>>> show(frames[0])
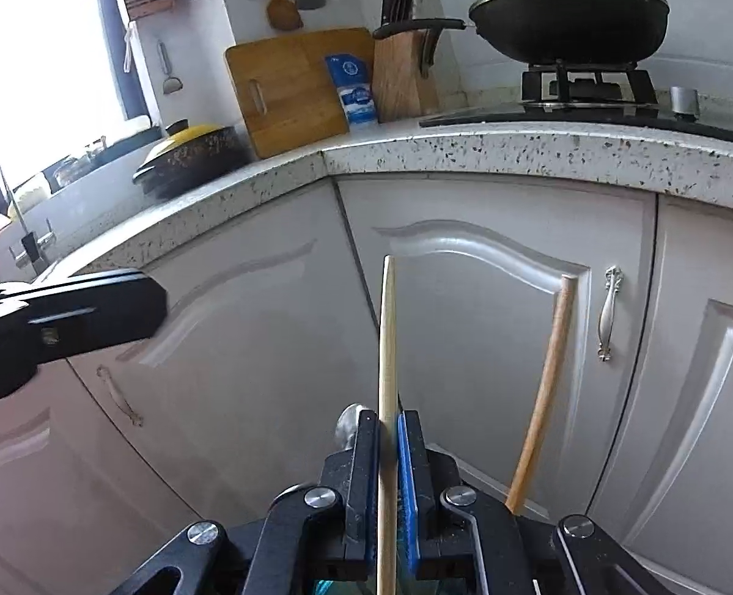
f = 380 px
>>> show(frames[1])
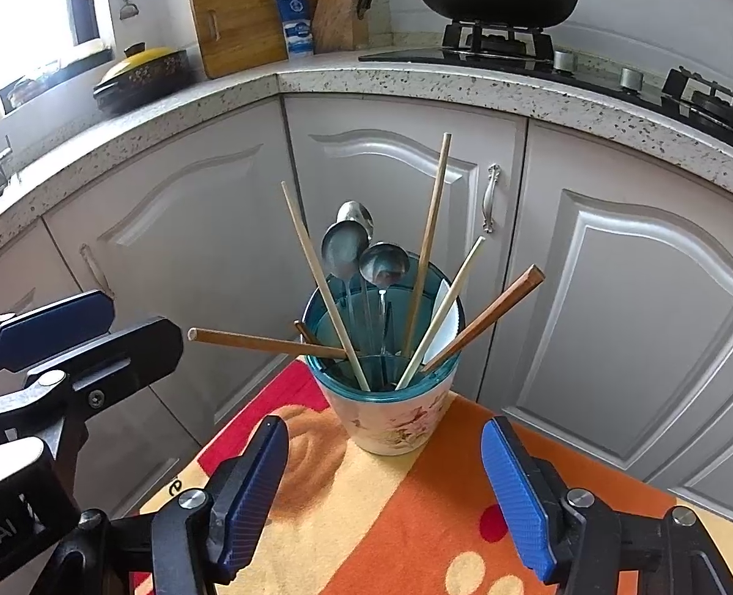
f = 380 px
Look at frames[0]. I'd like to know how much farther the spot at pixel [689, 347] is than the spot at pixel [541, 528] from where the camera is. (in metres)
I'd say 0.189 m.
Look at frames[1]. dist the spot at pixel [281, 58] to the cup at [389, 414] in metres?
It comes to 0.954 m.
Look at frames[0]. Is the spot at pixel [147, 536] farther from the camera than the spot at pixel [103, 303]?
yep
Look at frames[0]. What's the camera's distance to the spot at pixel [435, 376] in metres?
I'd say 0.629 m.
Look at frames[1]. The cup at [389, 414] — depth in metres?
I'd estimate 0.248 m.
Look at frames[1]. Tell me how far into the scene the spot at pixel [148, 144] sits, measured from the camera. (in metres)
Its depth is about 0.453 m.
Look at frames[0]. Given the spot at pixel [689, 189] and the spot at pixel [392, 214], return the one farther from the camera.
The spot at pixel [392, 214] is farther.
